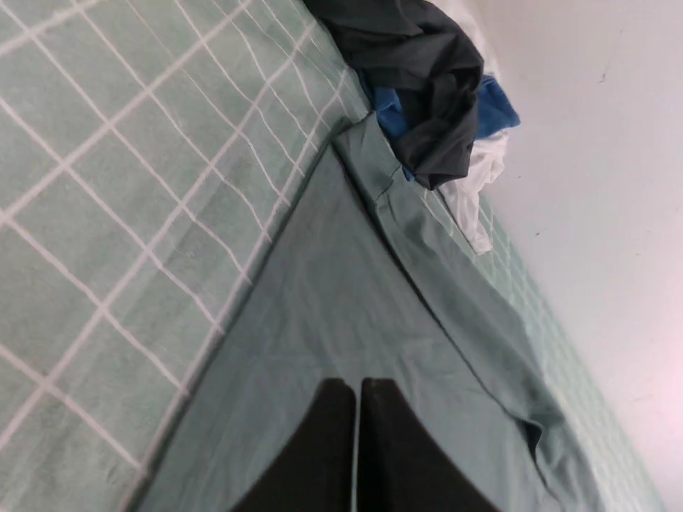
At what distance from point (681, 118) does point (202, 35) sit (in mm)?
570

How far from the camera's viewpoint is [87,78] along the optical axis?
28.9 cm

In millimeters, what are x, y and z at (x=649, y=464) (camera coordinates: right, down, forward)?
(504, 340, 1045)

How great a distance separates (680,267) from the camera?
82.1cm

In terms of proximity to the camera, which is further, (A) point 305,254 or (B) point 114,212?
(A) point 305,254

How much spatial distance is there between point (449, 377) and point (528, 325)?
12.20 inches

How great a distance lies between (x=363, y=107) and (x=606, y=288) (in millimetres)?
491

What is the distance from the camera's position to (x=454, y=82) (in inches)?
24.01

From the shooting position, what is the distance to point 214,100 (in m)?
0.37

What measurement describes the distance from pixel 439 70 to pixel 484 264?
22.6 centimetres

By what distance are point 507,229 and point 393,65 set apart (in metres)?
0.37

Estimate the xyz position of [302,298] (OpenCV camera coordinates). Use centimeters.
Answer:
(-2.2, 2.4, 36.5)

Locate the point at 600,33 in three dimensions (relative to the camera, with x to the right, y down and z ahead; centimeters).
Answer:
(27.8, -23.9, 69.2)

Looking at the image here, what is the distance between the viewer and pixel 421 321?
1.644 feet

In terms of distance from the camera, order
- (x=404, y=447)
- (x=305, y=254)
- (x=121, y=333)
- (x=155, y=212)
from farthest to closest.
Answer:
(x=305, y=254), (x=155, y=212), (x=121, y=333), (x=404, y=447)

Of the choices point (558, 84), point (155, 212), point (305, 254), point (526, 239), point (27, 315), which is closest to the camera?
point (27, 315)

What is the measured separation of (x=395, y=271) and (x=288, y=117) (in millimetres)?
143

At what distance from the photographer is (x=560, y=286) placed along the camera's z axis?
89.0 centimetres

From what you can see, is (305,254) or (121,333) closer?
(121,333)

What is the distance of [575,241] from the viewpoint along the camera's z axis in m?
0.84

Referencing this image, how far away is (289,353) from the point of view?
336mm

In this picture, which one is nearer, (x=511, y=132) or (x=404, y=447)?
(x=404, y=447)

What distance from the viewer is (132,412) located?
0.24 metres
